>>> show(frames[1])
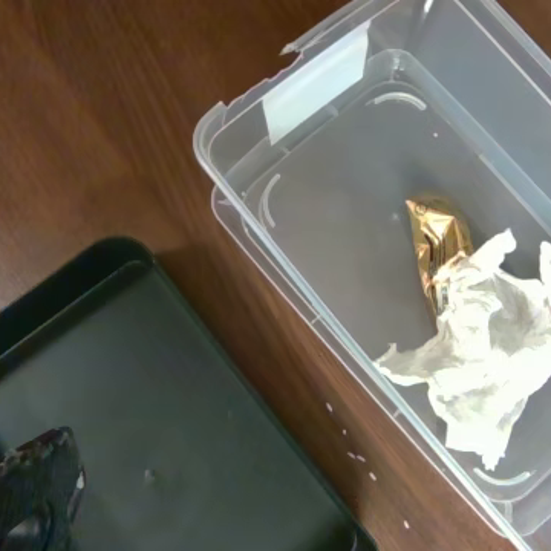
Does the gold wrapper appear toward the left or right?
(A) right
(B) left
A
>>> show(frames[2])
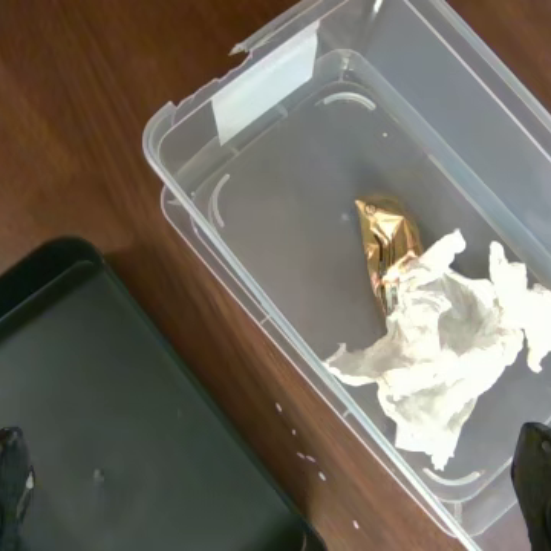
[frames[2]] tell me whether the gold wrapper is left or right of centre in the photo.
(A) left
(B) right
B
